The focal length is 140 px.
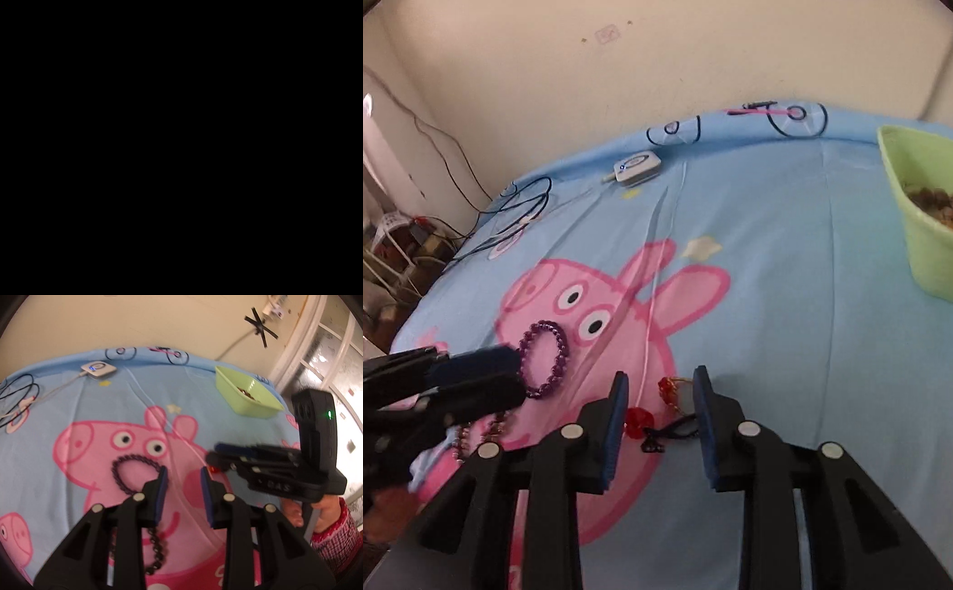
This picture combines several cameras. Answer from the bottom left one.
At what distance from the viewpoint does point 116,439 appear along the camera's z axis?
0.550 feet

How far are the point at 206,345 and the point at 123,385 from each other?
30.8 centimetres

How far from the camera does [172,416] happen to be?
225mm

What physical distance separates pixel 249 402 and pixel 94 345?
1.324ft

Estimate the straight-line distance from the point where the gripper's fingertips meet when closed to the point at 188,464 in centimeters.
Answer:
4.6

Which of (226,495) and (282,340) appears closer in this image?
(226,495)

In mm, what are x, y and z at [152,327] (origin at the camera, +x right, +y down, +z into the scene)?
(-81, -300, 280)

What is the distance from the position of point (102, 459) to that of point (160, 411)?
11.9cm

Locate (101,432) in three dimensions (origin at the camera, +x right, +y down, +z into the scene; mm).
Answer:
(-109, -10, 166)

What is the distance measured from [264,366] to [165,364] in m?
0.500

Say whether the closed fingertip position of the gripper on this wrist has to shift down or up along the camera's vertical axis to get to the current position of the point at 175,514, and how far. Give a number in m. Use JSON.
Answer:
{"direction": "down", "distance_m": 0.043}

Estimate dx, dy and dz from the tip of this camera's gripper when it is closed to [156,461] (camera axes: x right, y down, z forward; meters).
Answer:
(-0.031, -0.008, 0.033)

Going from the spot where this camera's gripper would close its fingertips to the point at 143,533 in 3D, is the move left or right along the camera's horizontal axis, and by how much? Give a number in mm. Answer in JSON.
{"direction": "left", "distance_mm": 38}

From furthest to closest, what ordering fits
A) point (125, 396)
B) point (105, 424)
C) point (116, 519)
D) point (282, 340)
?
point (282, 340) > point (125, 396) > point (105, 424) > point (116, 519)

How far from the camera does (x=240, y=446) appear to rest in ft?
0.560

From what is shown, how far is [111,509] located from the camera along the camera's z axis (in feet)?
0.220

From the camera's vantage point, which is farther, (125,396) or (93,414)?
(125,396)

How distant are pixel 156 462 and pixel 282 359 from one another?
2.533 ft

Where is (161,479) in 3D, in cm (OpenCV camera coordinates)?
(-1.6, 2.9, 10.0)

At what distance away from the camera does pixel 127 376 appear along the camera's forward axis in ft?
0.891

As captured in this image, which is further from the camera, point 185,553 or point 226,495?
point 185,553

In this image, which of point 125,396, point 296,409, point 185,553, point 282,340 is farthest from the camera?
point 282,340

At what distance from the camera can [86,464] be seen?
133 millimetres

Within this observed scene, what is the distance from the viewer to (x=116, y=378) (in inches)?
10.11

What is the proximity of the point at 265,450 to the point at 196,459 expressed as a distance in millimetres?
97

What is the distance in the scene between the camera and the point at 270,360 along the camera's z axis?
1.636 feet

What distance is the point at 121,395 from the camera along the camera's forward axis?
22.4 cm
